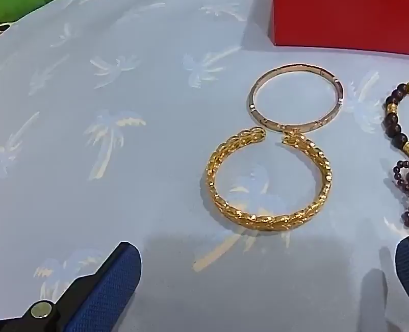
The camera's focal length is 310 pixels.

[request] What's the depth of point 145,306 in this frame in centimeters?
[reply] 12.1 cm
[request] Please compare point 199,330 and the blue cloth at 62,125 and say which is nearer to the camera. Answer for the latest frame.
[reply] Point 199,330
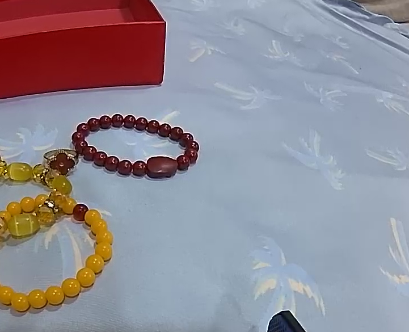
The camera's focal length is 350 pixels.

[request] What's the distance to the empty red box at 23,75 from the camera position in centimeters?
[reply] 22.1 cm
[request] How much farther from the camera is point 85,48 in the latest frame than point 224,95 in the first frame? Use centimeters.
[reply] 3.3 cm
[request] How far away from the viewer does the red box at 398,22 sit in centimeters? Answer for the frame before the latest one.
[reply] 17.0 cm
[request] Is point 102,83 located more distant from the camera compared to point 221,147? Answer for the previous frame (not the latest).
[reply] Yes
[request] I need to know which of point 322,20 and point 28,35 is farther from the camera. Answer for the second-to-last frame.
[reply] Point 28,35
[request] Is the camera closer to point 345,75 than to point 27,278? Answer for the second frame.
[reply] No
